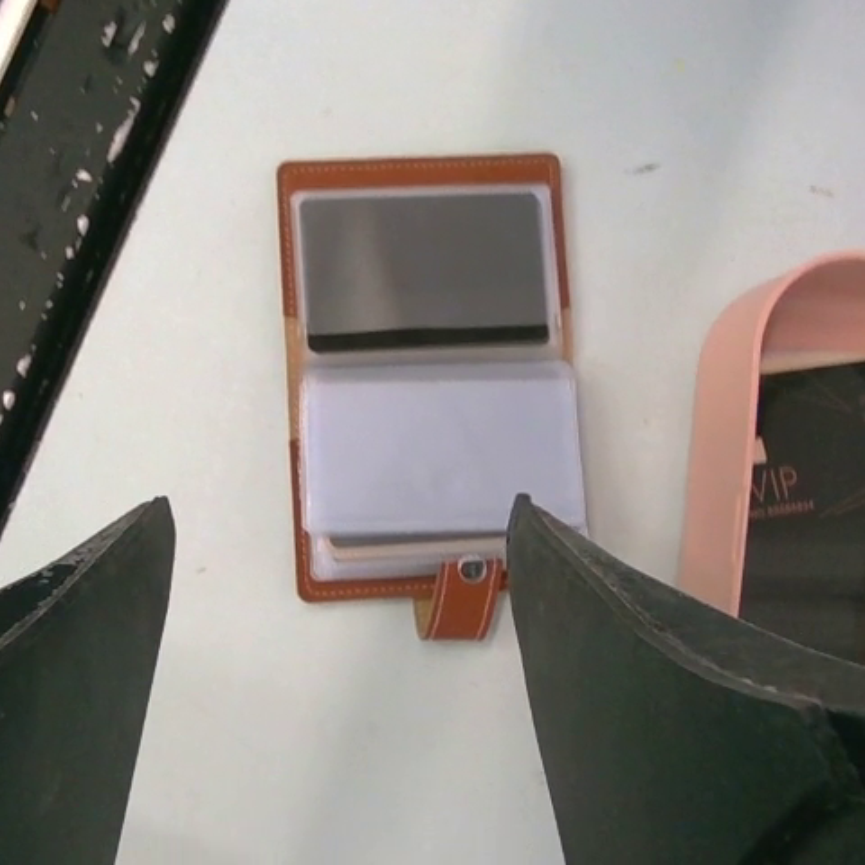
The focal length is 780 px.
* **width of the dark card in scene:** 5.5cm.
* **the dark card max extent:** 8.8cm.
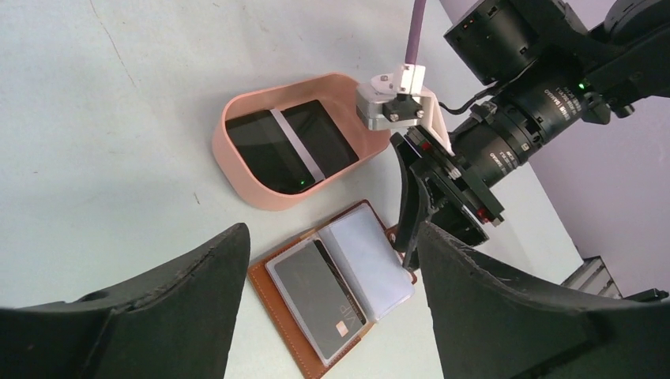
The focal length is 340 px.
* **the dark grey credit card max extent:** 8.7cm.
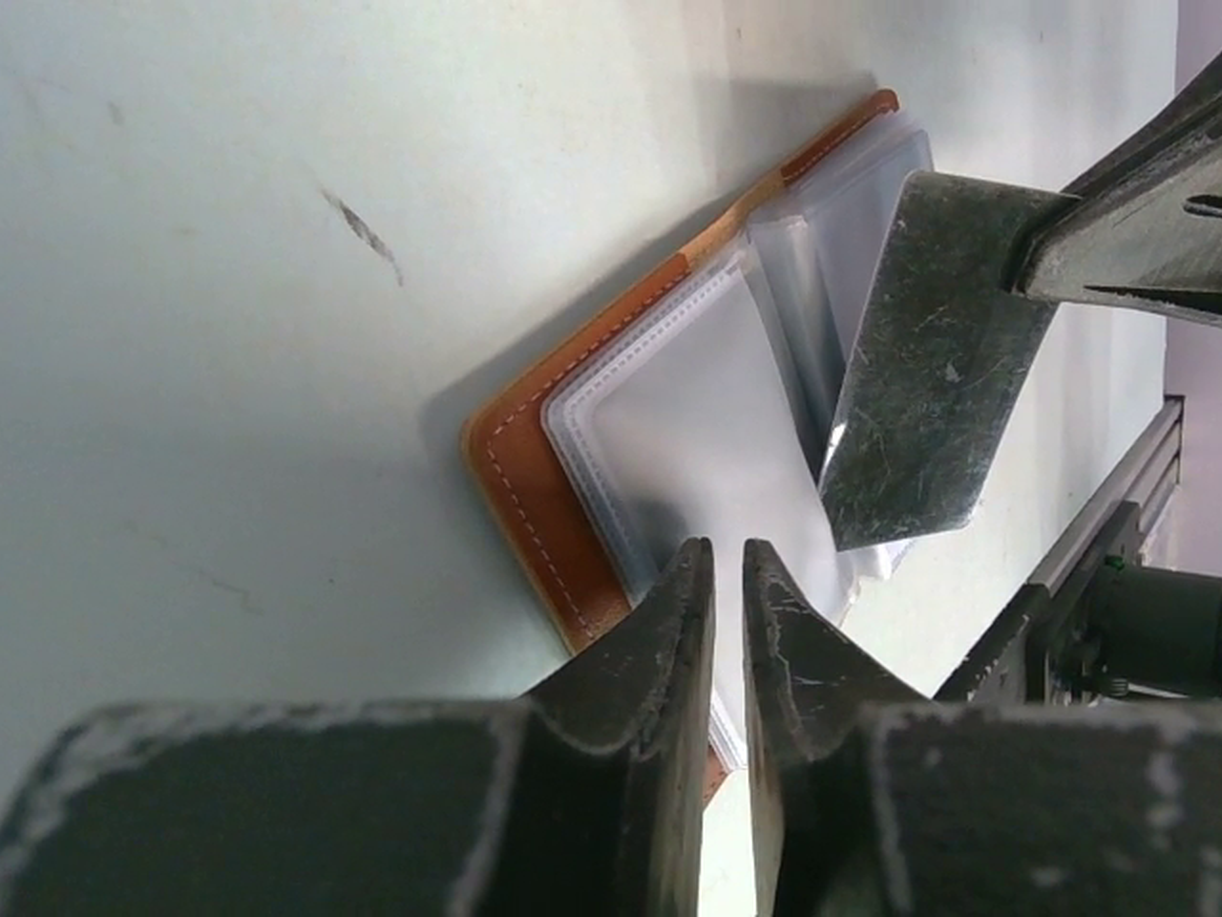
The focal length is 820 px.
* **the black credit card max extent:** 8.3cm.
